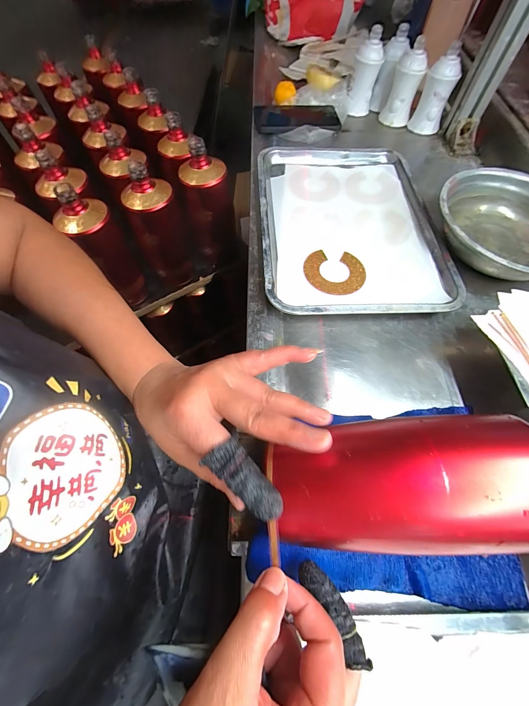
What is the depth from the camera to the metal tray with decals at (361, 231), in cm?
41.8
